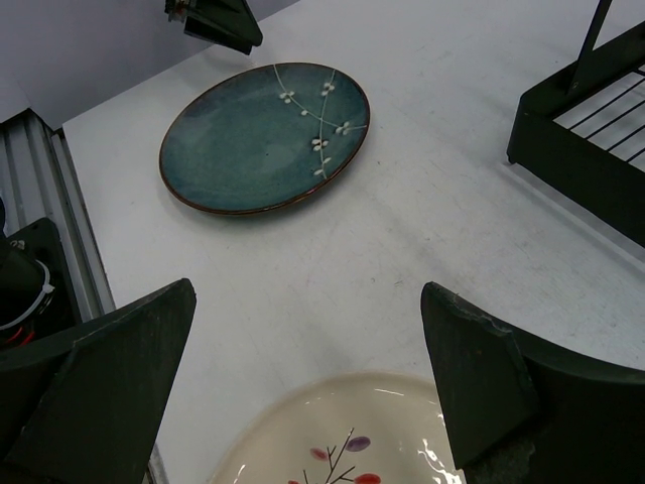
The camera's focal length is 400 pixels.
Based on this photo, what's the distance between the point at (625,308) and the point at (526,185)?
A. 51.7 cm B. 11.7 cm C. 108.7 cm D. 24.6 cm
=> B.
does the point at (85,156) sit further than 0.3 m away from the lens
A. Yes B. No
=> A.
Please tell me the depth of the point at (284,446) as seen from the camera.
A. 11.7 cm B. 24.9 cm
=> B.
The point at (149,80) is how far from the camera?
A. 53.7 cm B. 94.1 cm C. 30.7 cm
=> A.
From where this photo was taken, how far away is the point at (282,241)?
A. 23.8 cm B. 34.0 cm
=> B.
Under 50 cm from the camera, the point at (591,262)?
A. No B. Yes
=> B.
